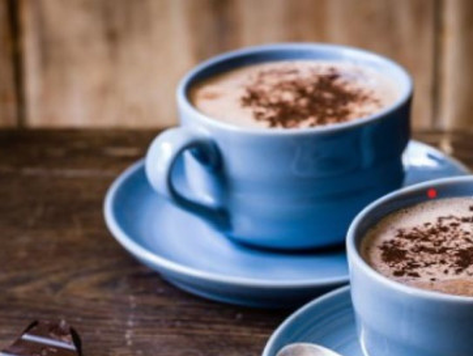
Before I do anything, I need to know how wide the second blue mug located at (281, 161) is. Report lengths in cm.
about 10.9 cm
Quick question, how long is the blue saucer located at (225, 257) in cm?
about 14.9 cm
